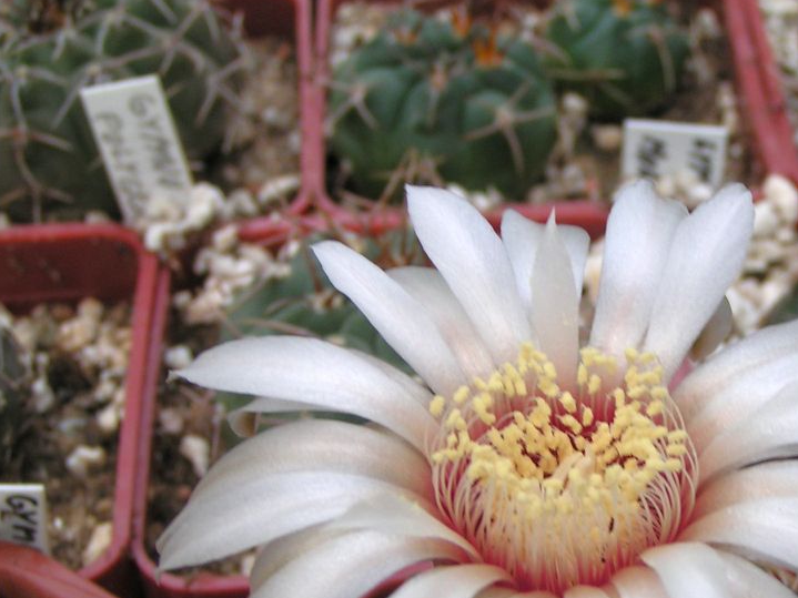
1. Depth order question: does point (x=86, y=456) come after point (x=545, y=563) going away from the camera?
Yes
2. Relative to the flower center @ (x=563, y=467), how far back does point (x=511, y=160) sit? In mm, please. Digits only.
119
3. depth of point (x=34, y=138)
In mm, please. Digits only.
303
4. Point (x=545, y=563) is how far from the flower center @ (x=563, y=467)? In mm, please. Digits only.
11
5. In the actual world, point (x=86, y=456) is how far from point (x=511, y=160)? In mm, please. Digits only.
85
